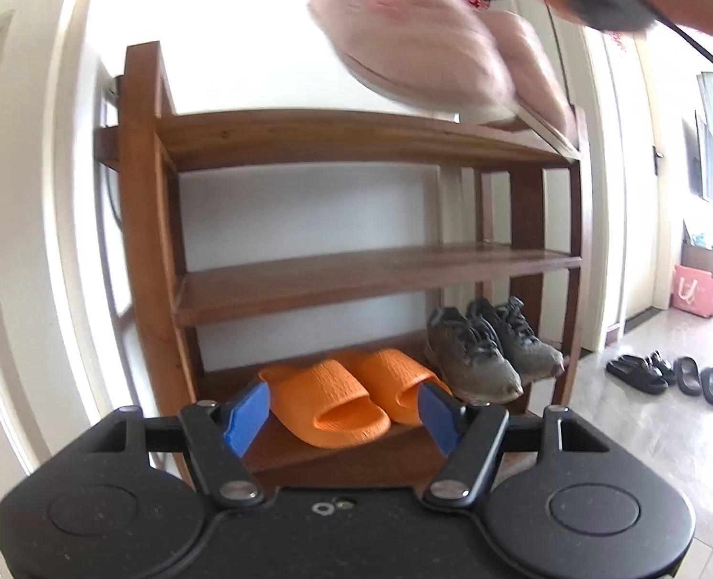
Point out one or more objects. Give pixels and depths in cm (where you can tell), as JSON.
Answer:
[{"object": "pink bag", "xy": [695, 290]}, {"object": "pink slippers", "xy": [419, 57]}, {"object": "orange slides", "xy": [333, 402], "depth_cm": 40.4}]

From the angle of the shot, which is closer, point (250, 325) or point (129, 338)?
point (129, 338)

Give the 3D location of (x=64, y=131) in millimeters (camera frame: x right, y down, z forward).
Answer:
(-227, -127, 187)

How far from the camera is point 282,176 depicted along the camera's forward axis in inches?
24.23

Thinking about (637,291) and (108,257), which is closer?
(108,257)

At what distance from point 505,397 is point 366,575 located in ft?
1.461

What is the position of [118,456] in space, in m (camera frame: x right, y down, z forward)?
(-0.053, 0.037, 0.060)

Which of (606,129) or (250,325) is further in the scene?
(606,129)

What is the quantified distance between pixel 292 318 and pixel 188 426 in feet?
1.968

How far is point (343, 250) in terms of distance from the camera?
2.270 ft

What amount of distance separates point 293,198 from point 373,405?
15.63 inches

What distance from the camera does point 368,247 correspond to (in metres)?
0.713

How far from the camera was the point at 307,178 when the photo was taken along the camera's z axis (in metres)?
0.635

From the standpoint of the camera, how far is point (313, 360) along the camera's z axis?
2.199ft

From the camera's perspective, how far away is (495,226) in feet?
2.619

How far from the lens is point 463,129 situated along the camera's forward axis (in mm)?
410

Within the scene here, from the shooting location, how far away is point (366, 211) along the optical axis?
27.44 inches

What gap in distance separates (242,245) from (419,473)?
1.698 feet
